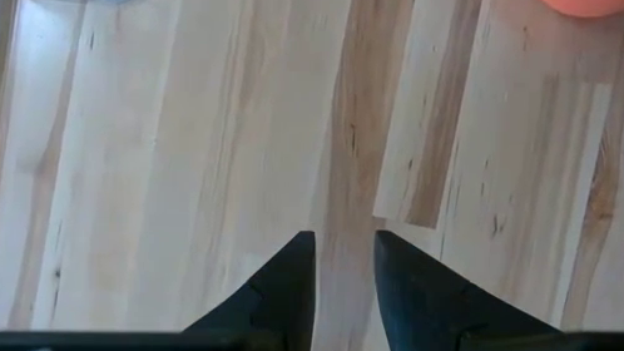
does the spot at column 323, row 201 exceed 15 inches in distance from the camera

nope

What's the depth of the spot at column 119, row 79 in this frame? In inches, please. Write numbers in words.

thirteen inches

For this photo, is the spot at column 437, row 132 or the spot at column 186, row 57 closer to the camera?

the spot at column 437, row 132

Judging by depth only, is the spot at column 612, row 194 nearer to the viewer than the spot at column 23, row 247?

yep

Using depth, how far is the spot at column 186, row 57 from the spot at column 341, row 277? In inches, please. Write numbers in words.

eight inches

